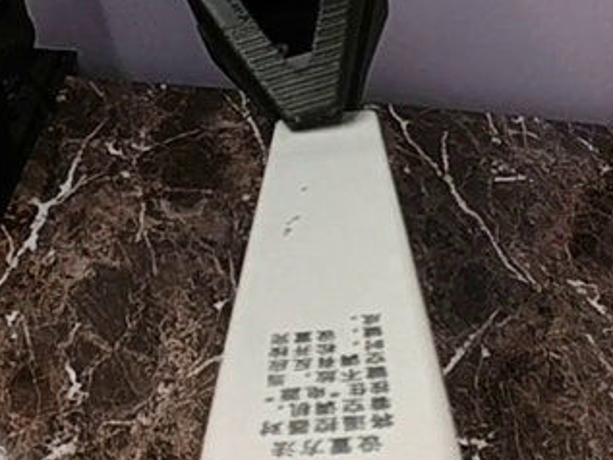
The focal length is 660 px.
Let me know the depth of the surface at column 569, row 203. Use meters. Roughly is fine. 0.62 m
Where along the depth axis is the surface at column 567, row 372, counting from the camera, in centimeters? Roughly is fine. 45 cm
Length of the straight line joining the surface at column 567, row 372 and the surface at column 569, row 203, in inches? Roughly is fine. 9 in
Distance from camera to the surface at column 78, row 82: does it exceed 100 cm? no
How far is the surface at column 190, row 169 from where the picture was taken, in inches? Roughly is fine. 22 in
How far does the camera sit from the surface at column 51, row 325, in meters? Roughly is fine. 0.41 m
